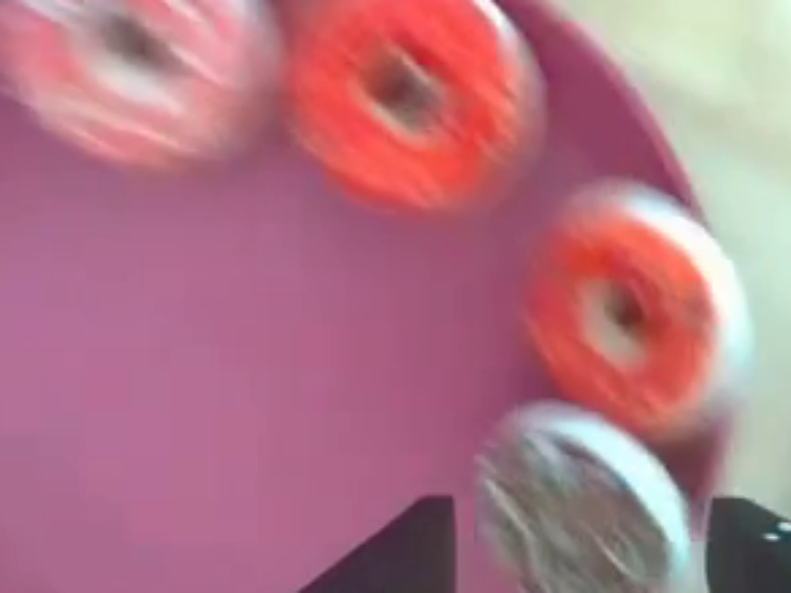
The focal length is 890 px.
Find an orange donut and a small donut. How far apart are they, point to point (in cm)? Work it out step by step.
Orange donut: pixel (413, 69), depth ≈ 17.0 cm
Small donut: pixel (581, 504), depth ≈ 17.6 cm
Gap in the image plane ≈ 9.1 cm
Depth gap = 17.6 - 17.0 = 0.6 cm
Total distance = √(gap in the image plane² + depth gap²) = √(9.1² + 0.6²) = 9.1 cm
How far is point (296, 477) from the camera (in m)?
0.204
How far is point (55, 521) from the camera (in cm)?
20.2
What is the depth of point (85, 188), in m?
0.192
